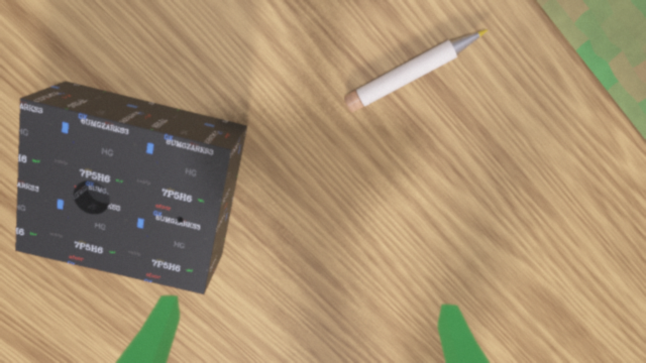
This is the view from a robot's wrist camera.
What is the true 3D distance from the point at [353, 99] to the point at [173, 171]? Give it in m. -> About 0.12 m.
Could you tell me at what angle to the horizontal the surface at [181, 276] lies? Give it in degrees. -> About 0 deg.
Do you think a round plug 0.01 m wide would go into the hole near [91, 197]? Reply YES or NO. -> YES.
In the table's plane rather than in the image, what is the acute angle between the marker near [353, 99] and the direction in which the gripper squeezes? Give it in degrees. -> About 32 deg.
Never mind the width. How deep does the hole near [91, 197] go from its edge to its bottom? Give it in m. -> About 0.02 m.
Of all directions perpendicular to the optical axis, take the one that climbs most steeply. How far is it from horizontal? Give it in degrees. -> About 21 deg.
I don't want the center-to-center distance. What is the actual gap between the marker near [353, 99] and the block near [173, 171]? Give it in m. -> About 0.07 m.
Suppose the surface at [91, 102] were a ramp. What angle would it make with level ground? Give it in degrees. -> About 90 deg.
